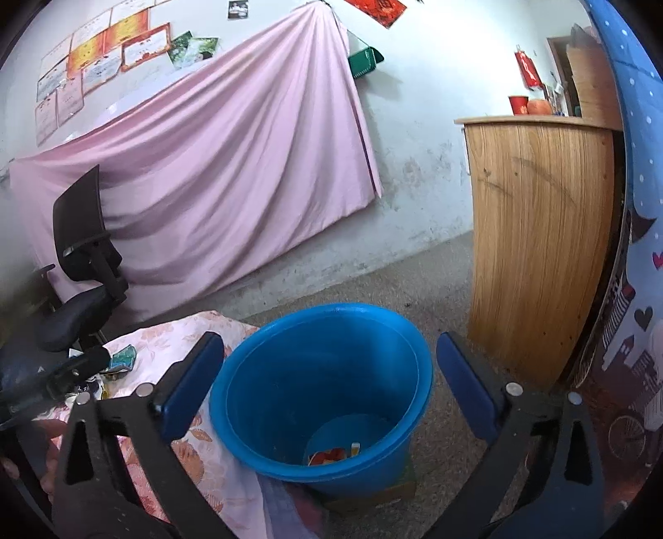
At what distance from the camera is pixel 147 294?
3.249 ft

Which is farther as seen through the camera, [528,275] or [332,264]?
[332,264]

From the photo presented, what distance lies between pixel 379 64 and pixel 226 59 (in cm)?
78.3

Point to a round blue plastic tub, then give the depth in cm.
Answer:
[264,418], 33.4 cm

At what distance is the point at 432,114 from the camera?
1.219m

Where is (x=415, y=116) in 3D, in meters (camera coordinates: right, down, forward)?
(0.496, -0.827, 1.194)

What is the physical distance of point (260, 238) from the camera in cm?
110.3

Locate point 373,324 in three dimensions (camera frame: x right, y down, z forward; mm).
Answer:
(67, 87, 352)

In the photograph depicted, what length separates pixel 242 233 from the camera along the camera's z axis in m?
1.060

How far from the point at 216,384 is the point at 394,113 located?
1.393 m

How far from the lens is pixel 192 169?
35.93 inches

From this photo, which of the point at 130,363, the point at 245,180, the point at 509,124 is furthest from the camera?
the point at 245,180

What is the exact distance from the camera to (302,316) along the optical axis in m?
0.394

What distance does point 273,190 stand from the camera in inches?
40.79

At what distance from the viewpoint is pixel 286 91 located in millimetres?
933

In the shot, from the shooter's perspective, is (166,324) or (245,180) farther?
(245,180)

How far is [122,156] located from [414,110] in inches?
59.05

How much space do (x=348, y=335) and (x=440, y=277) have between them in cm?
97.9
